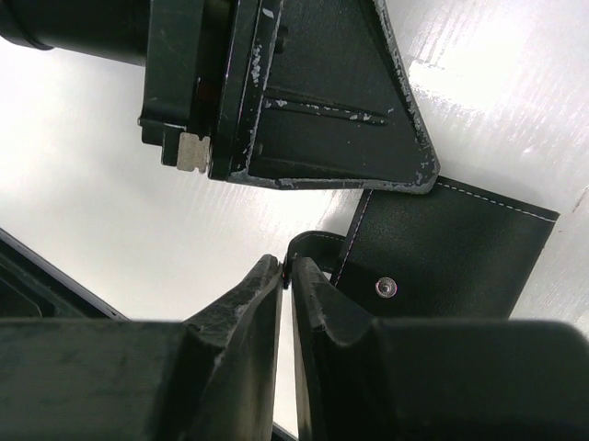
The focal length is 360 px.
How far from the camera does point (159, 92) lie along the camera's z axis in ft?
0.258

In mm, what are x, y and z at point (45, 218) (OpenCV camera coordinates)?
(-179, 0, 260)

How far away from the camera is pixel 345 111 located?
0.111 metres

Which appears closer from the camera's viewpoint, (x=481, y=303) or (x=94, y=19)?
(x=94, y=19)

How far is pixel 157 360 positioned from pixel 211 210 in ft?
0.593

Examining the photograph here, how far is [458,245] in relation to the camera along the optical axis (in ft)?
0.487

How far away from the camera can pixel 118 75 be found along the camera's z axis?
21.3cm

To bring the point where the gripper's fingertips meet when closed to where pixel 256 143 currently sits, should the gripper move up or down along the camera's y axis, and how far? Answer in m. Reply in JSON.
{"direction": "up", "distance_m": 0.040}

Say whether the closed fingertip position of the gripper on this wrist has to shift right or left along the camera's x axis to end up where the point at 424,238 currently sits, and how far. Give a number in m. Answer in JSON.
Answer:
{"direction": "right", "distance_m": 0.058}

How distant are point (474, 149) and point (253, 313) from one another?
0.124m

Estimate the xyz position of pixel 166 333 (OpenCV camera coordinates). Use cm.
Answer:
(-1.2, 1.1, 3.3)

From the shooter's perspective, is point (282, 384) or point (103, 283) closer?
point (282, 384)

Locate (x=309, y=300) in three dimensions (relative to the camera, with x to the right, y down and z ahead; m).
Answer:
(0.005, 0.022, 0.094)

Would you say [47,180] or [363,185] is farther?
[47,180]

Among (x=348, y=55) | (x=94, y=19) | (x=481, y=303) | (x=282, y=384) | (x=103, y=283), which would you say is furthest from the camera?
(x=103, y=283)

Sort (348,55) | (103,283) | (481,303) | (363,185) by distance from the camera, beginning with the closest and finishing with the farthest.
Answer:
(348,55), (363,185), (481,303), (103,283)

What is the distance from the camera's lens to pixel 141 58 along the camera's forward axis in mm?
93

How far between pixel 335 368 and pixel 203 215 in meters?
0.174

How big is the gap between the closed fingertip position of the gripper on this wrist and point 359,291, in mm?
37

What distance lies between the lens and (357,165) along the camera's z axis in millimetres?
121

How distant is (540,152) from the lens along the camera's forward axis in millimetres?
146

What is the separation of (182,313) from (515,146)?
0.671 ft

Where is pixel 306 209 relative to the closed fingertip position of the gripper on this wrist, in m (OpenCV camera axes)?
(0.010, -0.023, 0.038)

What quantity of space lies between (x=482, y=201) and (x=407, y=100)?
5.8cm

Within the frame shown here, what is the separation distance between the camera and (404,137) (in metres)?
0.122

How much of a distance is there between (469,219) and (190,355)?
0.137 m

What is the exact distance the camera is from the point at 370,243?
0.158m
